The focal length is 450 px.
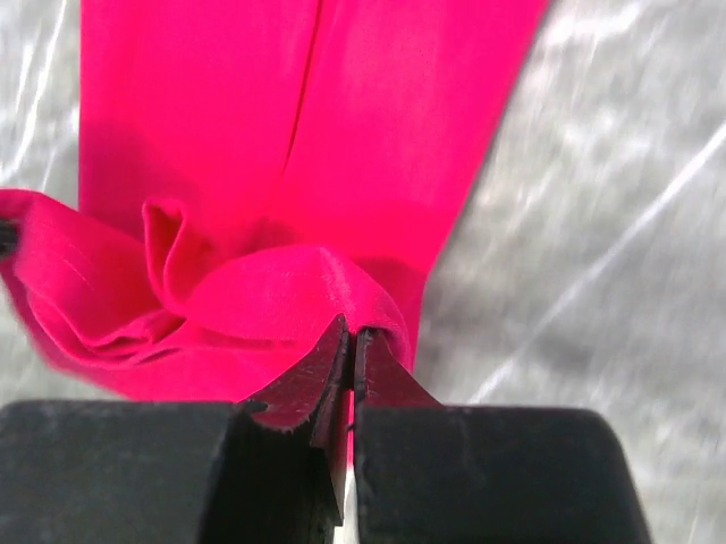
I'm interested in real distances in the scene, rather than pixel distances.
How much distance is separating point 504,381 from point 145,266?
6.80 inches

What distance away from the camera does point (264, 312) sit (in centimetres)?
16.3

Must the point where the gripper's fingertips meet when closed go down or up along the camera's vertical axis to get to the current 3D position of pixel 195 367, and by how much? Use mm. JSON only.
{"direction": "down", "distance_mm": 27}

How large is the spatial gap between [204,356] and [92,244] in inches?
2.61

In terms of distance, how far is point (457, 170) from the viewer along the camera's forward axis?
0.639 feet

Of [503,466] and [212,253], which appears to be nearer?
[503,466]

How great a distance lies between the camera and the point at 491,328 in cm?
20.8

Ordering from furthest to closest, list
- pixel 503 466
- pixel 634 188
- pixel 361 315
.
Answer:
1. pixel 634 188
2. pixel 361 315
3. pixel 503 466

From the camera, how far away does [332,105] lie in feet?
0.654

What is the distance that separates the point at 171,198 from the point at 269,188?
0.054 meters

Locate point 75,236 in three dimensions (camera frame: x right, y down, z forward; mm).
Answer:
(-120, -14, 179)

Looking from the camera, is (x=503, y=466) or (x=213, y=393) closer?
(x=503, y=466)

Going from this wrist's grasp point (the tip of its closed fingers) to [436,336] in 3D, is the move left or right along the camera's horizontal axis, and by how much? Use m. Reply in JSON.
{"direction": "right", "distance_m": 0.036}

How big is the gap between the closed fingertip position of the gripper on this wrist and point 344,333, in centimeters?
2.7

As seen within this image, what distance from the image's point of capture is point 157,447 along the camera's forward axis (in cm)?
3.2

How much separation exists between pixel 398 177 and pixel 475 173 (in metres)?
0.034

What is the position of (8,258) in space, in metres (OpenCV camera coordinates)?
(-0.149, -0.004, 0.181)

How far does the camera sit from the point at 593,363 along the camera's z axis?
20.1 centimetres

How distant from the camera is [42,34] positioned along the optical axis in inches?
9.09

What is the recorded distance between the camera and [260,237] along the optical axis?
0.719 ft

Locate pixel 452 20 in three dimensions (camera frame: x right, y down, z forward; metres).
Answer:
(0.033, -0.103, 0.184)

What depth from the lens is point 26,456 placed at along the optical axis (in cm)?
3.1

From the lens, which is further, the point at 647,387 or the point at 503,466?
the point at 647,387

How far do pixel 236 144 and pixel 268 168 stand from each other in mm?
20

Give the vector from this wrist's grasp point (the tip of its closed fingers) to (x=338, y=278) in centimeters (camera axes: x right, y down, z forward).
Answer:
(-0.6, -1.6, 0.3)

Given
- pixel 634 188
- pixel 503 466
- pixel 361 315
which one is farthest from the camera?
pixel 634 188

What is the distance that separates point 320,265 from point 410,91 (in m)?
0.089
